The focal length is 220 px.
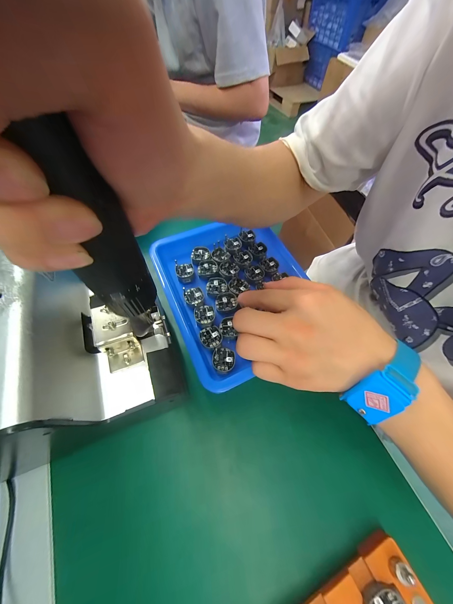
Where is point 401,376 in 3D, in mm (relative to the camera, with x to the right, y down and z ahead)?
(125, 53, 154)

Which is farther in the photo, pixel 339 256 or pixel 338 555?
pixel 339 256

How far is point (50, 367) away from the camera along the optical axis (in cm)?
14.7

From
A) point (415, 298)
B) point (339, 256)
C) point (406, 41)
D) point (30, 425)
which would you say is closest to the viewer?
point (30, 425)

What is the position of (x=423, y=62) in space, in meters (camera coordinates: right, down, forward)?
(0.142, -0.172, 0.156)

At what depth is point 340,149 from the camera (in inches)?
8.45

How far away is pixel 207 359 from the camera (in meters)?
0.242

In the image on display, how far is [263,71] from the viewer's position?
531 mm

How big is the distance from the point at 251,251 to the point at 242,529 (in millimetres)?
298

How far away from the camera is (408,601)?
6.04 inches

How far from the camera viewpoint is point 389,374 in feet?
0.507

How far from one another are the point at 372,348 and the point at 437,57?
0.212 metres

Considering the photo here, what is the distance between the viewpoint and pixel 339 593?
153 millimetres

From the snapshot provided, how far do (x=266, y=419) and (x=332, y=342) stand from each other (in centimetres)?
12.1

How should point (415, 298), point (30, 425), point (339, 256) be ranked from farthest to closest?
point (339, 256) → point (415, 298) → point (30, 425)

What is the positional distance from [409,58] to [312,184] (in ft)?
0.345

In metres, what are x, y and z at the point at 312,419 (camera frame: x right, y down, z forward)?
(0.090, 0.122, 0.224)

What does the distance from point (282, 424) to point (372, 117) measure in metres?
0.296

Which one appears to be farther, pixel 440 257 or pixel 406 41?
pixel 440 257

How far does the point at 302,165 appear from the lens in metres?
0.235

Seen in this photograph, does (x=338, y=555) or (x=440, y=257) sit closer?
(x=338, y=555)

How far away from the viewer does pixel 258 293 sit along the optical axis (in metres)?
0.219

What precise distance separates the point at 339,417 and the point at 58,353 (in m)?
0.259
